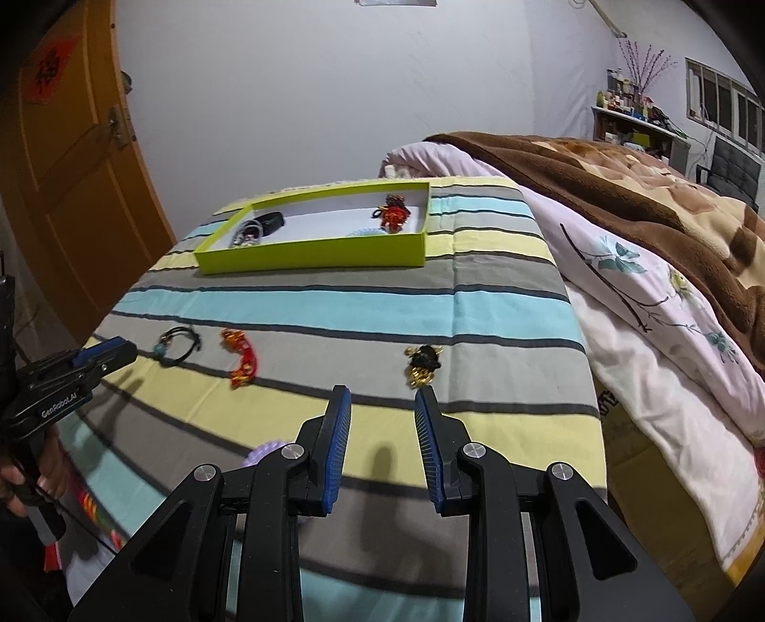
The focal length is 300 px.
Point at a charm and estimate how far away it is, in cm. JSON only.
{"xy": [423, 364], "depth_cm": 17.6}
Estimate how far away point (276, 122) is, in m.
1.03
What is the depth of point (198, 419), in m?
0.17
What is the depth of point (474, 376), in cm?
17.1
